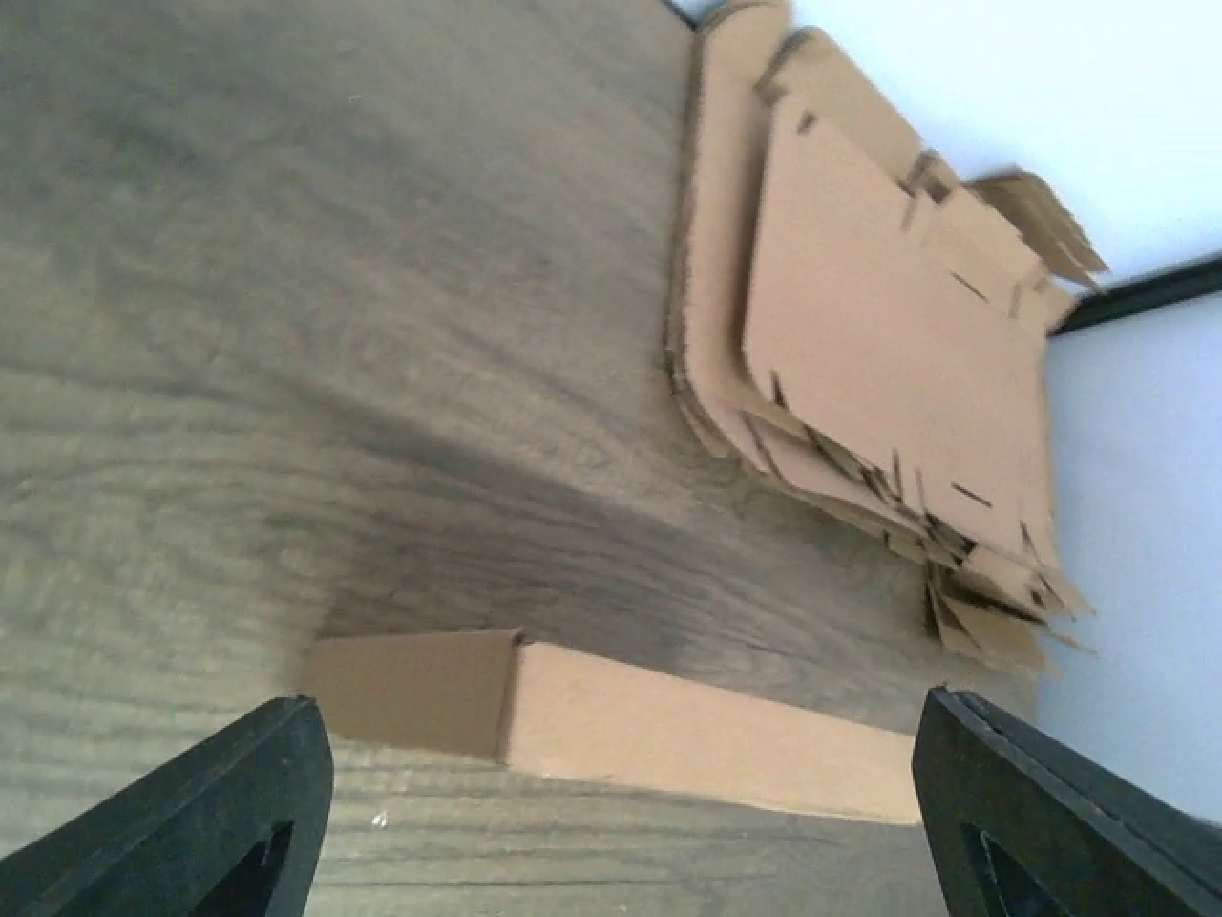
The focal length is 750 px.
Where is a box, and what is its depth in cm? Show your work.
Location: (554, 711)
Endpoints: (604, 783), (628, 665)
Apparent size = √((628 − 604)² + (783 − 665)²) = 120 px
Physical size ≈ 3.0 cm
Depth = focal length × physical size ÷ apparent size = 750 × 3.0 ÷ 120 = 18.8 cm
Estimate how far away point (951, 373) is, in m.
0.595
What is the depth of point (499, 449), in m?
0.345
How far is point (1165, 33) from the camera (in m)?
0.514
